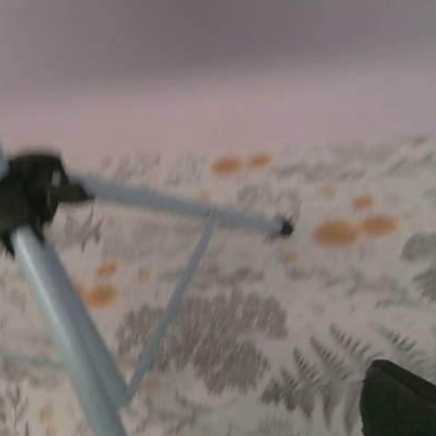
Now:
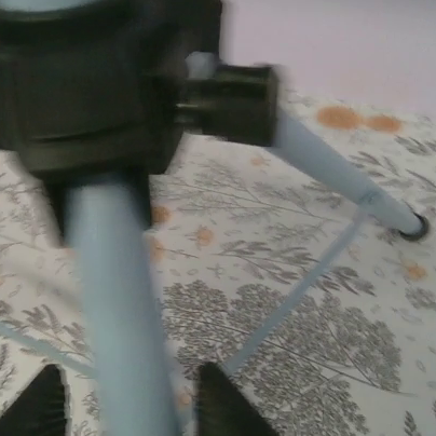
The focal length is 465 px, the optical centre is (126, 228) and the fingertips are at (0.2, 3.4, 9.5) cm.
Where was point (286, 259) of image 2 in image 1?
[202, 273]
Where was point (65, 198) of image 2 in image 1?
[9, 240]
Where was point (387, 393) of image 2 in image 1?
[280, 340]
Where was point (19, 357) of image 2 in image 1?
[29, 392]
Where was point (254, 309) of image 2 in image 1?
[185, 312]
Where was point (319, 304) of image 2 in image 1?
[229, 296]
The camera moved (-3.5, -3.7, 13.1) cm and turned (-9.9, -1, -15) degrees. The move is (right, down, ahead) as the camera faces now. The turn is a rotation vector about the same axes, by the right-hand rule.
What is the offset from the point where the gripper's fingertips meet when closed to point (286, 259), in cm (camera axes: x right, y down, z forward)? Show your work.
Match in image 1: (202, 273)
Lens distortion: small
Without the rotation = (202, 273) rotated by (9.9, 1, 15) degrees = (206, 213)
Parallax in x = 206 - 286 = -80 px
Pixels from centre = 206 - 126 = 80 px
Depth = (focal length * move right - pixels from centre * move ahead) / parallax = (465 * (-3.5) - 80 * 13.1) / (-80) = (-1627.5 - 1048) / (-80) = -2675.5 / (-80) = 33.4 cm
Right of the camera = (x - centre x) * depth / focal length = (286 - 126) * 33.4 / 465 = 11.5 cm
Down from the camera = (y - centre y) * depth / focal length = (259 - 228) * 33.4 / 465 = 2.2 cm
Offset = (right, down, depth) - fingertips = (11.5, 2.2, 33.4) - (0.2, 3.4, 9.5) = (11.3, -1.2, 23.9) cm
Would closing now pinch that exact spot? no
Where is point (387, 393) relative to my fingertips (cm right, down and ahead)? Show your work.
Match in image 1: (280, 340)
Lens distortion: small
Without the rotation = (280, 340) rotated by (9.9, 1, 15) degrees = (261, 295)
Parallax in x = 261 - 387 = -126 px
Pixels from centre = 261 - 126 = 135 px
Depth = (focal length * move right - pixels from centre * move ahead) / parallax = (465 * (-3.5) - 135 * 13.1) / (-126) = (-1627.5 - 1768.5) / (-126) = -3396 / (-126) = 27.0 cm
Right of the camera: about 15.4 cm
Down from the camera: about 9.7 cm
Offset = (right, down, depth) - fingertips = (15.4, 9.7, 27.0) - (0.2, 3.4, 9.5) = (15.2, 6.3, 17.5) cm
Would closing now pinch that exact spot? no
